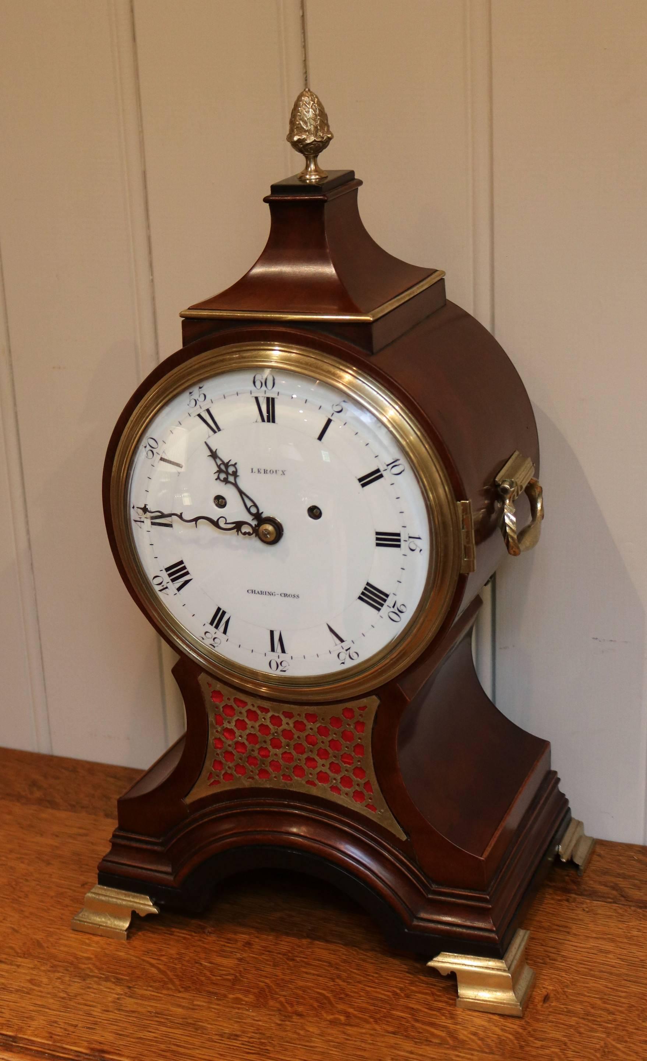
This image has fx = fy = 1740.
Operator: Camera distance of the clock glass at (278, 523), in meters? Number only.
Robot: 0.877
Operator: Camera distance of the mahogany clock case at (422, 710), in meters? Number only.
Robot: 0.930
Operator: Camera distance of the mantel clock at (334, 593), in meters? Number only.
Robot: 0.880
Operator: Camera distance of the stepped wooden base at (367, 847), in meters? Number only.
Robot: 0.916
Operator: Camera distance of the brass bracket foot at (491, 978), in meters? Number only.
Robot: 0.894
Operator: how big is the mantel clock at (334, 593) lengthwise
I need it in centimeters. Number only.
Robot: 47.2
